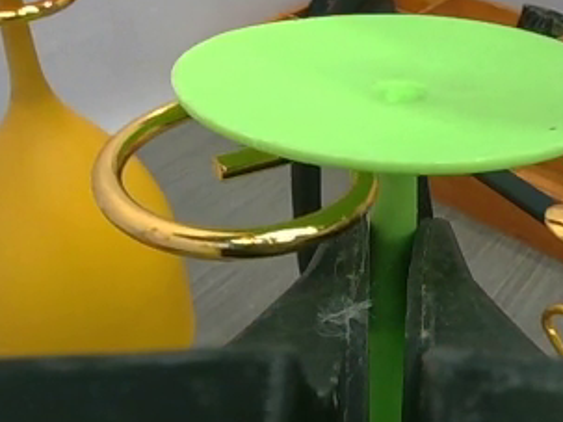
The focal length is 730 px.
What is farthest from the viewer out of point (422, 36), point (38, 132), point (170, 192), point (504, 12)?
point (504, 12)

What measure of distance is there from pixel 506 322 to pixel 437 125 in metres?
0.03

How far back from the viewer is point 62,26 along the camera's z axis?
0.52 m

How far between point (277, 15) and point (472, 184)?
281 millimetres

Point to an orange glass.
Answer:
(28,238)

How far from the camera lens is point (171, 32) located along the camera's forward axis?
59.7 centimetres

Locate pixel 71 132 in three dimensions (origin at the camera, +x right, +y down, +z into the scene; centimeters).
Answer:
(-6.5, -2.5, 24.1)

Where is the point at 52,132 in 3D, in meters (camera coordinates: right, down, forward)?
(-0.070, -0.025, 0.238)

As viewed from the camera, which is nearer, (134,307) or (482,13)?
(134,307)

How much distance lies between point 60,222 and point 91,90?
13.72 inches

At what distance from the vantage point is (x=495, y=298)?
0.45 m

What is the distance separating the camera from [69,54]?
21.16 inches

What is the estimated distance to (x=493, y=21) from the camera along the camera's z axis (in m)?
0.69

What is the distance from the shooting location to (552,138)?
0.320 feet

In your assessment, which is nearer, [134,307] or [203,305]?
[134,307]

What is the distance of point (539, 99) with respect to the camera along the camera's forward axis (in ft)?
0.36

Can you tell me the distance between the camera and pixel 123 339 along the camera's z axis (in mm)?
260

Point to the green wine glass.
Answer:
[398,88]

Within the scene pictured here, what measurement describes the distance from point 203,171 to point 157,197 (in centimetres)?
28.5
